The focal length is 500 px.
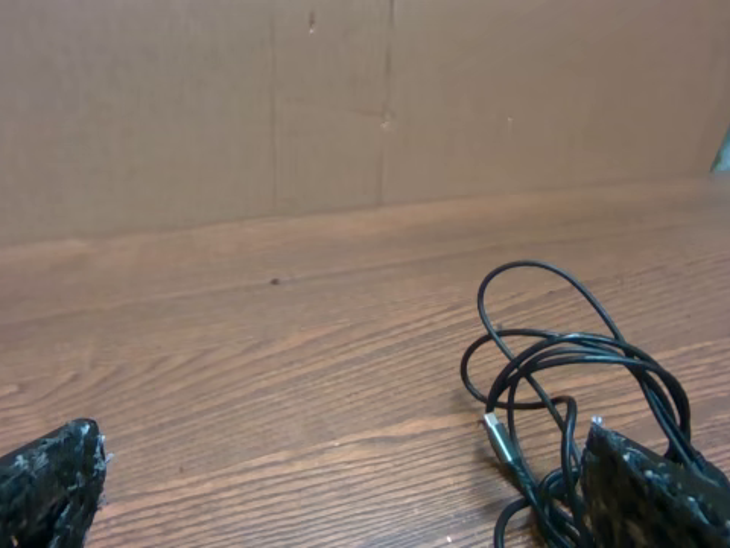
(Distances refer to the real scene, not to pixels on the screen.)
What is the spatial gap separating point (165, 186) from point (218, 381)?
30.4 centimetres

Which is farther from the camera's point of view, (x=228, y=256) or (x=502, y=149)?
(x=502, y=149)

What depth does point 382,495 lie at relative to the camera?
0.28 m

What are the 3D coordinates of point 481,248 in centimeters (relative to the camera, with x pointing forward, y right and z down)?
(57.9, 13.5, -2.9)

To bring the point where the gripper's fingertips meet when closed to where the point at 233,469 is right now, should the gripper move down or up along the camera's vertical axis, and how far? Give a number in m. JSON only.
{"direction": "down", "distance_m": 0.083}

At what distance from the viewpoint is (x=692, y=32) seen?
759 millimetres

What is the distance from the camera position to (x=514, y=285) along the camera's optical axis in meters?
0.51

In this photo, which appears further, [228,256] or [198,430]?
[228,256]

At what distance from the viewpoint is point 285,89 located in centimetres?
57.2

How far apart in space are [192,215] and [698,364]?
53.8 cm

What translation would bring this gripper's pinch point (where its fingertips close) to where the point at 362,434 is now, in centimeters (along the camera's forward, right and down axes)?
(22.8, 0.2, 7.1)

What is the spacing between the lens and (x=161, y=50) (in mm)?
507

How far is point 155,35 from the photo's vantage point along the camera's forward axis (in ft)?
1.64

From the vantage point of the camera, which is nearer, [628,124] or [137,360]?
[137,360]

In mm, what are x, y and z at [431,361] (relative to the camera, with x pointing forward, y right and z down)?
(394, 52, 69)

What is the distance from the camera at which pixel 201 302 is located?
44.9 centimetres

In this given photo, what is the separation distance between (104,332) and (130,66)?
0.28m

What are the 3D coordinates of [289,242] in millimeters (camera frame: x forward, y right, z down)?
(569, -87, -36)

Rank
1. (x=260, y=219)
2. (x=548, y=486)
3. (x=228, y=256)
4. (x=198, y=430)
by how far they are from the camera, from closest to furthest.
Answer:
(x=548, y=486) → (x=198, y=430) → (x=228, y=256) → (x=260, y=219)

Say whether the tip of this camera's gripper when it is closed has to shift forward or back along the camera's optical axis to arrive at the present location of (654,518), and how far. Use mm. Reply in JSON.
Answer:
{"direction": "back", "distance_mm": 19}

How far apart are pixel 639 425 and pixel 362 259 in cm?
29.9

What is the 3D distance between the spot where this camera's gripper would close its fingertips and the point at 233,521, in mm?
207

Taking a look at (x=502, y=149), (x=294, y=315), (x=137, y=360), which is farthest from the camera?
(x=502, y=149)

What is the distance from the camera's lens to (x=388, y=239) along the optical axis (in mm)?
587

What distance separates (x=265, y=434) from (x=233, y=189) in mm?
364

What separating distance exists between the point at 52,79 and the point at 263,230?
10.30 inches

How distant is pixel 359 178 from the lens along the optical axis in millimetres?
659
